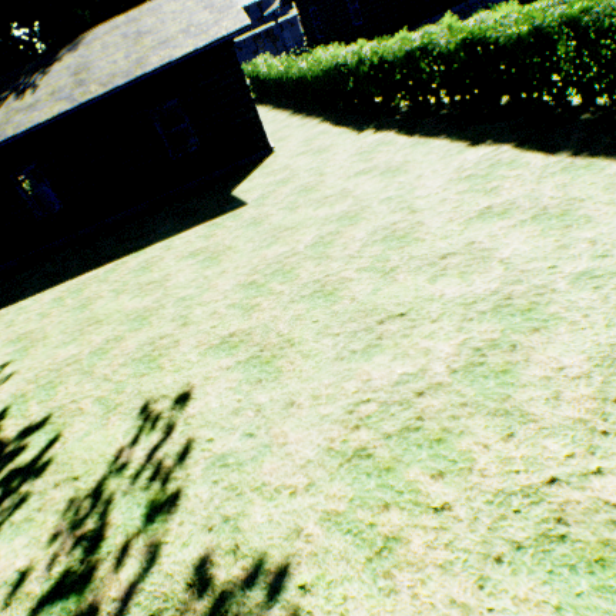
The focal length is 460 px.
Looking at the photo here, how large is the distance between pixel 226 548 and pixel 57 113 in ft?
42.2

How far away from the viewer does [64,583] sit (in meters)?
3.67

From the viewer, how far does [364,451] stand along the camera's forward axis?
12.8 feet

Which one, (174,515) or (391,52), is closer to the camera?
(174,515)

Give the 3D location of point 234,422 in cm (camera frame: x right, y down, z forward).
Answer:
(-78, 119, 467)

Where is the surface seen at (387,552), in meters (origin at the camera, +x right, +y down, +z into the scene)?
(0.51, 1.63, 3.15)

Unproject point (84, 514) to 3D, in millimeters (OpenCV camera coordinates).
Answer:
(-2185, 2011, 4254)

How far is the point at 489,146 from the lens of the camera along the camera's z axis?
28.4 ft

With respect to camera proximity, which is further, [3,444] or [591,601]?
[3,444]

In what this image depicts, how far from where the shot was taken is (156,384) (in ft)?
18.9

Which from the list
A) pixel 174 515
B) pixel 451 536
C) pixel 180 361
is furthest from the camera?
pixel 180 361

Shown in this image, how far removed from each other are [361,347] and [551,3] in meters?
7.61

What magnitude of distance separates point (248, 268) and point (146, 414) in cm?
331

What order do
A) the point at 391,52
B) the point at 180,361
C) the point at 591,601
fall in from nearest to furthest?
the point at 591,601, the point at 180,361, the point at 391,52

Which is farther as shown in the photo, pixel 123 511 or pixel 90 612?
pixel 123 511

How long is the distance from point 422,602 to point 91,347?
20.7 feet

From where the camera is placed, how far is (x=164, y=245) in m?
10.6

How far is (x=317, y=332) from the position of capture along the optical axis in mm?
5532

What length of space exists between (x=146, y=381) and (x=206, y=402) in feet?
4.18

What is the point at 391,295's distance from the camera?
5.67 metres

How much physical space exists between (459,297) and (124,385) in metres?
4.36

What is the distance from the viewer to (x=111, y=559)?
3.73 meters

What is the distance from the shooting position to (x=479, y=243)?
6012mm
